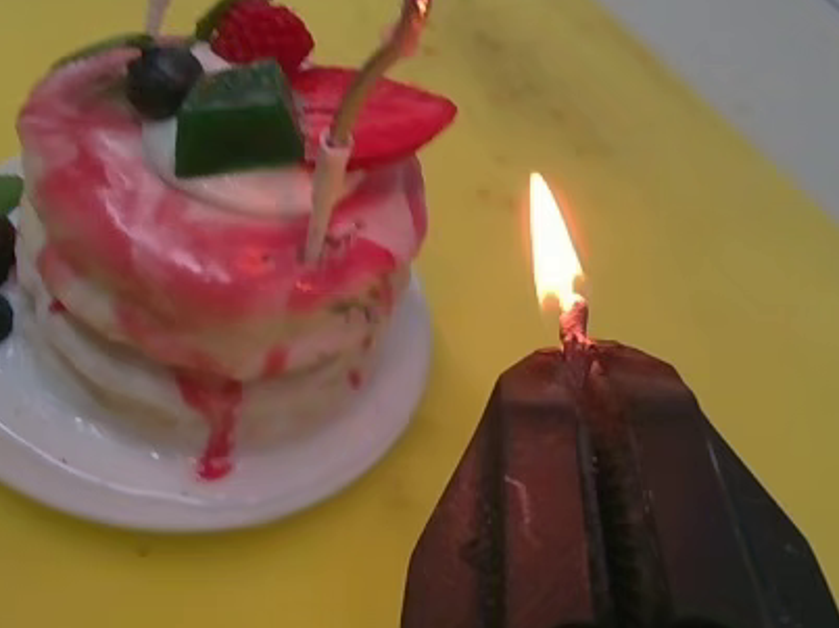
For a 6 cm opening, is the cake narrow enough?
No
What's the z-distance of the cake from the camera?
14.6 cm
